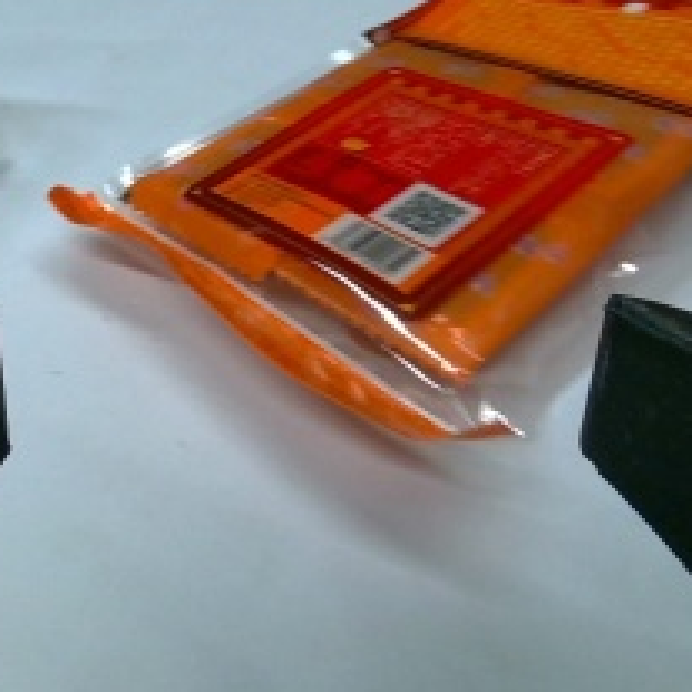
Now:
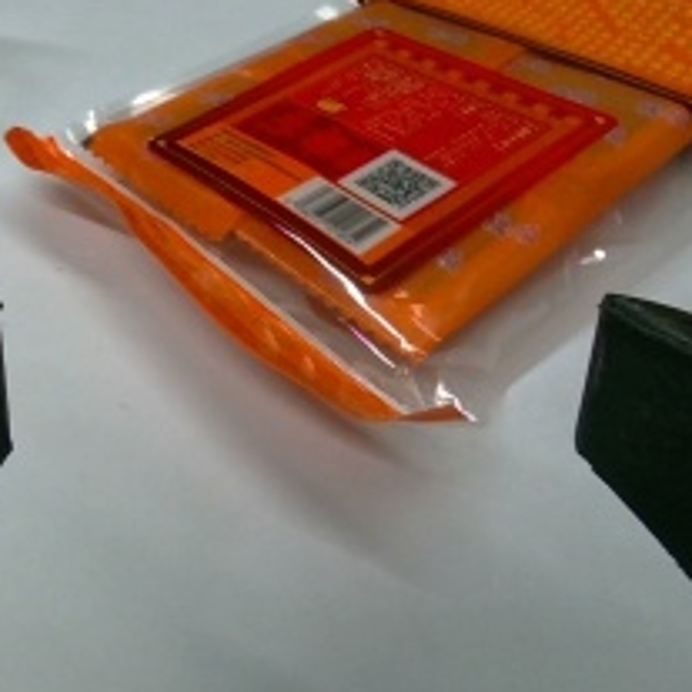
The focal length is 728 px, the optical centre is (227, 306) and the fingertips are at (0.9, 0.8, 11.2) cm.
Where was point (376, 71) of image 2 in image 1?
[395, 108]
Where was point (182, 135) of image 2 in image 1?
[215, 182]
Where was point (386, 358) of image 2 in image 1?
[431, 381]
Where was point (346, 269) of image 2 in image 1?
[384, 299]
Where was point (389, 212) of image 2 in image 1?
[421, 242]
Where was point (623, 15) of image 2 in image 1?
[629, 36]
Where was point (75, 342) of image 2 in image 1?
[128, 385]
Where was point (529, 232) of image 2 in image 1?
[558, 251]
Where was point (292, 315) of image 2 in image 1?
[336, 346]
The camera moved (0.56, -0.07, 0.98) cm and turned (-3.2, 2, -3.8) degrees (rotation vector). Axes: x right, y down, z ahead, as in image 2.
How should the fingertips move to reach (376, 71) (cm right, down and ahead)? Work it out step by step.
Match in image 1: (395, 108)
Lens distortion: small
Without the rotation = (395, 108) rotated by (3.2, -2, 3.8) degrees = (385, 76)
Shift in x = 385 - 376 = 9 px, too small to triangulate
Depth ≈ 26.0 cm
Right of the camera = (x - centre x) · depth / focal length = (376 - 227) · 26.0 / 728 = 5.3 cm
Down from the camera = (y - centre y) · depth / focal length = (71 - 306) · 26.0 / 728 = -8.4 cm
From the fingertips = (right, down, depth) - fingertips = (5.3, -8.4, 26.0) - (0.9, 0.8, 11.2) = (4.4, -9.2, 14.8) cm
Between the fingers? no
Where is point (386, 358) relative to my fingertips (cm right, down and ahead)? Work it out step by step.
Match in image 1: (431, 381)
Lens distortion: small, but the point shifts too little to triangulate reliably
Depth ≈ 18.2 cm
Right of the camera = (x - centre x) · depth / focal length = (386 - 227) · 18.2 / 728 = 4.0 cm
Down from the camera = (y - centre y) · depth / focal length = (358 - 306) · 18.2 / 728 = 1.3 cm
From the fingertips = (right, down, depth) - fingertips = (4.0, 1.3, 18.2) - (0.9, 0.8, 11.2) = (3.1, 0.5, 7.0) cm
Between the fingers? no
